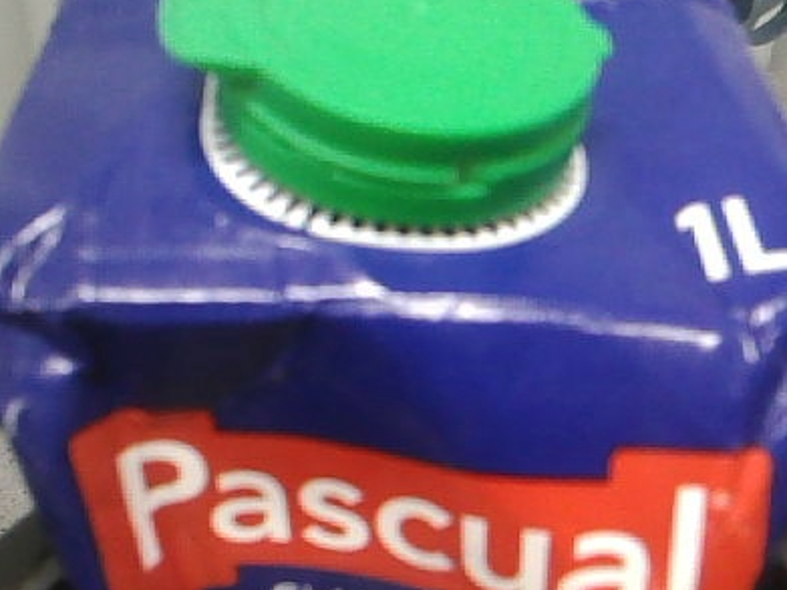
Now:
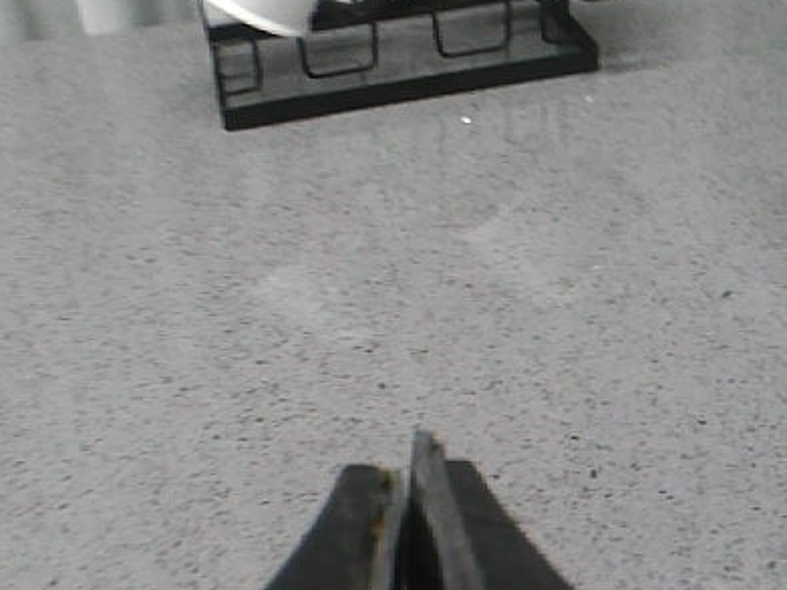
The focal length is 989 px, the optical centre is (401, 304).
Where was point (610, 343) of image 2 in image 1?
out of view
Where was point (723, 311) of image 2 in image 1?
out of view
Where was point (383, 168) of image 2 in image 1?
out of view
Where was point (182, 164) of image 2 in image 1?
out of view
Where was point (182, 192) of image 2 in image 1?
out of view
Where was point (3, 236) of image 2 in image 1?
out of view
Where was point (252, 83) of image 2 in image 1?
out of view
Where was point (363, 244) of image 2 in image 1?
out of view
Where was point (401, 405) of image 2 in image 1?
out of view
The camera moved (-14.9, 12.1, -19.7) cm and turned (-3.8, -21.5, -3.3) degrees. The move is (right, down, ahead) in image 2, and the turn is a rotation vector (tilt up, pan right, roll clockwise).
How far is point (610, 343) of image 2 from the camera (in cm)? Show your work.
Match in image 1: out of view, so can't triangulate
Estimated depth ≈ 38.9 cm
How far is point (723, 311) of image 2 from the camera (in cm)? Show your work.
Match in image 1: out of view, so can't triangulate
Estimated depth ≈ 40.0 cm
